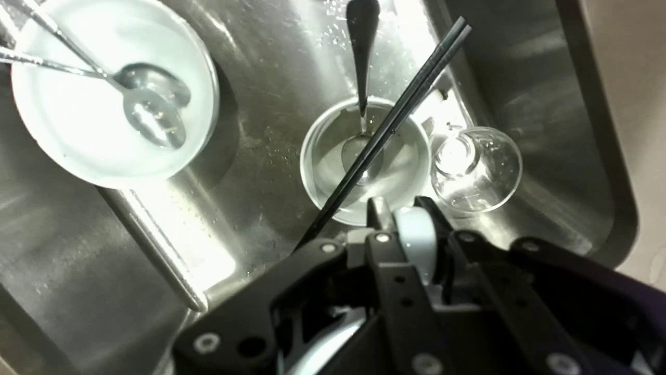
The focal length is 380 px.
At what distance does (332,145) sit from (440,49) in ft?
0.457

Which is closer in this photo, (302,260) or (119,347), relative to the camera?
(302,260)

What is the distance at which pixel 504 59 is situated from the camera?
0.953 ft

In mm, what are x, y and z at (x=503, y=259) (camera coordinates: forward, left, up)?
(118, -52, -22)

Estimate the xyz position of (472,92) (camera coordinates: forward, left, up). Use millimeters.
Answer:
(368, -132, 93)

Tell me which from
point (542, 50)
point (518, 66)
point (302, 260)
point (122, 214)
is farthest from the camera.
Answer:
point (122, 214)

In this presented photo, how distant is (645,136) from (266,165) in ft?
1.027

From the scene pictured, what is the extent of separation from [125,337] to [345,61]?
32.8 centimetres

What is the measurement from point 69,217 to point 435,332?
0.379 meters

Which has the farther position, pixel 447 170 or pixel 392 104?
pixel 447 170

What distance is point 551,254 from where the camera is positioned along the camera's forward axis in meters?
0.114

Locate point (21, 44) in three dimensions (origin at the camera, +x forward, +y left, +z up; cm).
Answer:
(30.6, 25.2, 11.6)

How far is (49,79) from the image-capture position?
323mm

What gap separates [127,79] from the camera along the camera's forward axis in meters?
0.337

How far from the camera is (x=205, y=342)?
0.267ft

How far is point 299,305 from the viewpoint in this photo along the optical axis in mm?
104

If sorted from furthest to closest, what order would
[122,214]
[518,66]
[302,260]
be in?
[122,214] > [518,66] > [302,260]

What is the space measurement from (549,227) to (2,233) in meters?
0.416

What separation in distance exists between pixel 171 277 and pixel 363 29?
337 millimetres

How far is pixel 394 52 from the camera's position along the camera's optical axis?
368 millimetres

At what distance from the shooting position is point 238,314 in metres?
0.090

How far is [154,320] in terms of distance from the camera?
38.3 centimetres

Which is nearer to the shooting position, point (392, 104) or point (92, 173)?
point (392, 104)
